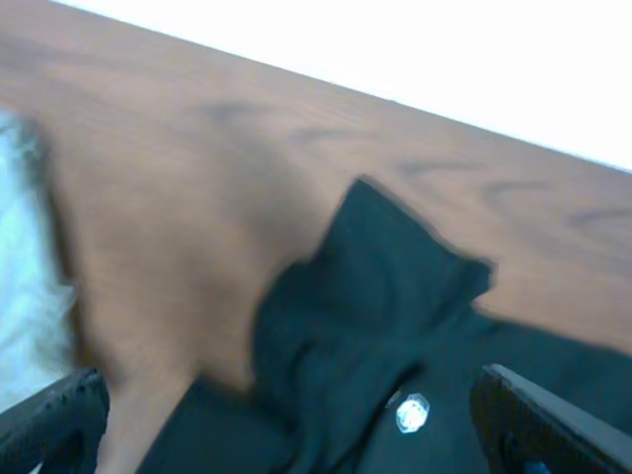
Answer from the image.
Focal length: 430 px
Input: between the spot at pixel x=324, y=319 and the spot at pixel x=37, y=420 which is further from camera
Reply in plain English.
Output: Of the pair the spot at pixel x=324, y=319 and the spot at pixel x=37, y=420, the one farther out is the spot at pixel x=324, y=319.
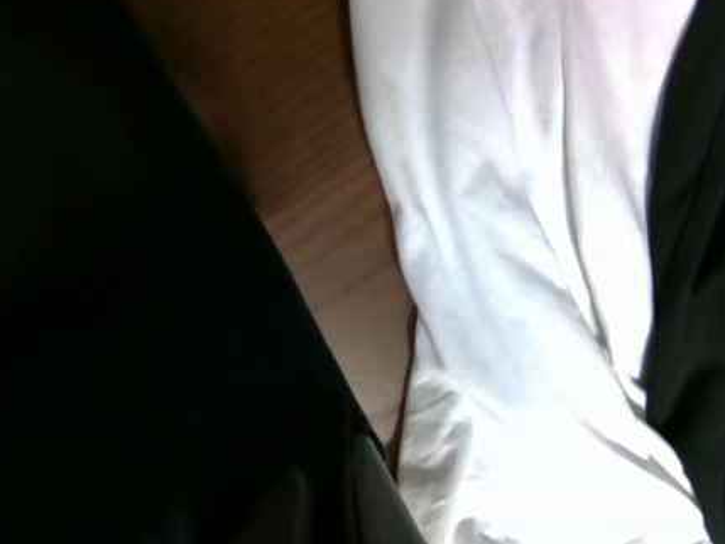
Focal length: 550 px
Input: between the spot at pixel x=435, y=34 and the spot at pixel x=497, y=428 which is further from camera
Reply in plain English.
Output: Of the pair the spot at pixel x=435, y=34 and the spot at pixel x=497, y=428, the one farther out is the spot at pixel x=497, y=428.
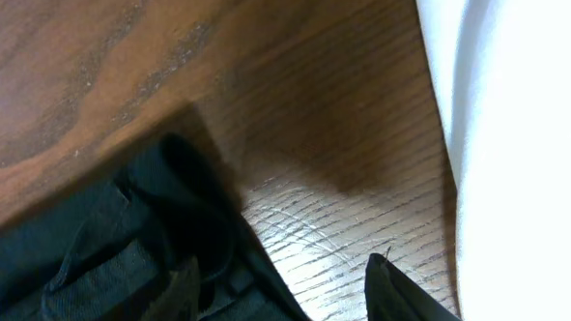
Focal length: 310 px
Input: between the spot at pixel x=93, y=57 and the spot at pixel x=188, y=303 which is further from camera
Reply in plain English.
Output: Of the pair the spot at pixel x=93, y=57 and the spot at pixel x=188, y=303, the one farther out is the spot at pixel x=93, y=57.
